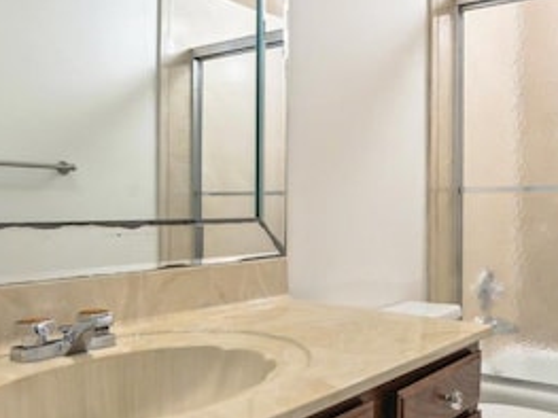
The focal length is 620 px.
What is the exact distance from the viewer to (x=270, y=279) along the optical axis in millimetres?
1533

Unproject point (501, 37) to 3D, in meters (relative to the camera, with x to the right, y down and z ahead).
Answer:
(0.85, -0.66, 2.28)

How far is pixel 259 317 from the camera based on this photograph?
1.34 m

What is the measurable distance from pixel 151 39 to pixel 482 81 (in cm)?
145

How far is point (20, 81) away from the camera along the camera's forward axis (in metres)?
1.12

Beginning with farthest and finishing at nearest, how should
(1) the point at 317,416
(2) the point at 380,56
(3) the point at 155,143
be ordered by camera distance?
(2) the point at 380,56 > (3) the point at 155,143 > (1) the point at 317,416

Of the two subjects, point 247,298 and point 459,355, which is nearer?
point 459,355

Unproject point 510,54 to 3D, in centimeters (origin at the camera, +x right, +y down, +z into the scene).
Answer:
(88, -59, 227)

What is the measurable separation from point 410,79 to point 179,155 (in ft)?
3.50

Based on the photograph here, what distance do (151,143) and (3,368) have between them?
52cm

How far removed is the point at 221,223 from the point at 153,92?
1.08ft

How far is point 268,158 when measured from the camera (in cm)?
157

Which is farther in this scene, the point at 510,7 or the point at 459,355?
the point at 510,7

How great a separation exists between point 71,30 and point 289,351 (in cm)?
70

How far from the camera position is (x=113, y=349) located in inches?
42.7

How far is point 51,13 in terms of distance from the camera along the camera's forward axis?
3.81 ft

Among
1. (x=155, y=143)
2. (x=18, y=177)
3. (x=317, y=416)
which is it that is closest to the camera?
(x=317, y=416)

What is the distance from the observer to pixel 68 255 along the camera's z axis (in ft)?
3.85

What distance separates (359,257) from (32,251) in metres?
1.01

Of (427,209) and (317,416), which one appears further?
(427,209)

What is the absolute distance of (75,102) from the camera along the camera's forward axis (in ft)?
3.93

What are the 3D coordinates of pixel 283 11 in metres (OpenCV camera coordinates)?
(0.02, -0.50, 1.59)

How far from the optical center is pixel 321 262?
5.68ft
